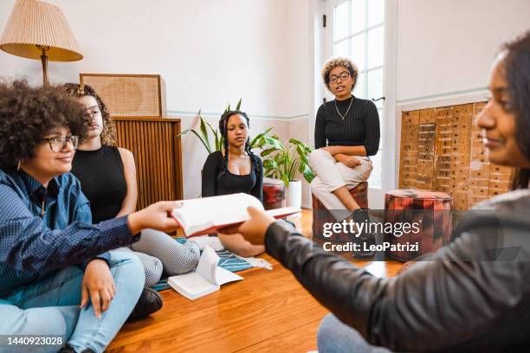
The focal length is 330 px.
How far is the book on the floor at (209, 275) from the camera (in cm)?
162.6
